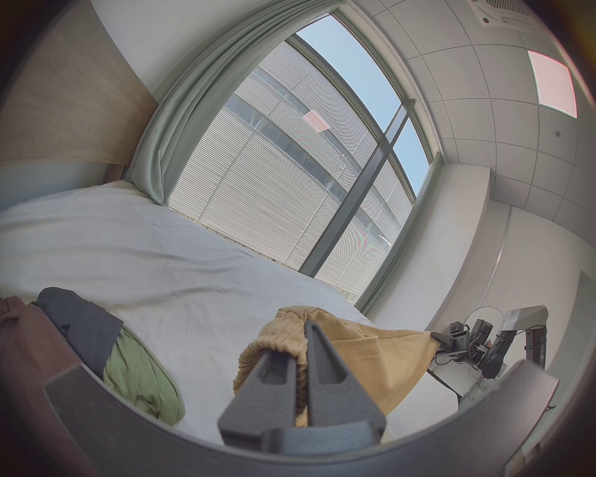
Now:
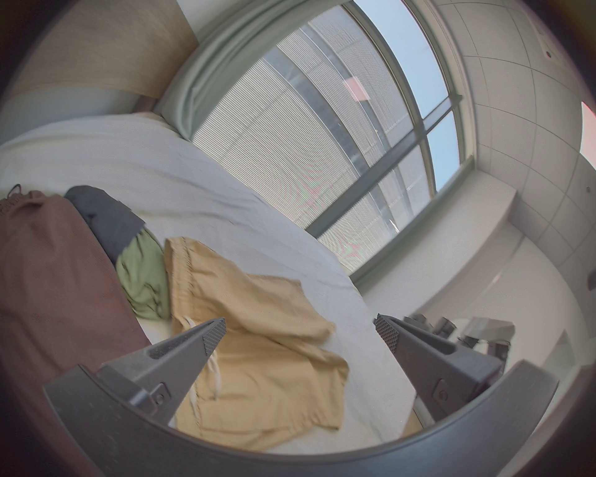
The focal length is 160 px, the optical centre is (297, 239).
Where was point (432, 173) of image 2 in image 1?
[406, 180]
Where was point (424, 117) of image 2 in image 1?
[385, 131]
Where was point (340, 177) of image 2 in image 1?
[322, 207]
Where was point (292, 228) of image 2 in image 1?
[286, 274]
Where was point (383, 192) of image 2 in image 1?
[365, 211]
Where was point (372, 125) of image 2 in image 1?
[339, 151]
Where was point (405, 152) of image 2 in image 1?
[377, 169]
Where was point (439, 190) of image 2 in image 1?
[417, 195]
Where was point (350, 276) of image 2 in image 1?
[356, 305]
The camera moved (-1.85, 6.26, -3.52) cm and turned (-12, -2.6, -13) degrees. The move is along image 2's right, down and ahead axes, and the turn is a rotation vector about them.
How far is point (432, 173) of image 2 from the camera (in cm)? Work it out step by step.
In image 1: (406, 180)
Lens distortion: too large to triangulate
Estimated depth: about 156.5 cm
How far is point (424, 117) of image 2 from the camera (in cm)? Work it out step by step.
In image 1: (385, 131)
Lens distortion: too large to triangulate
Estimated depth: about 116.5 cm
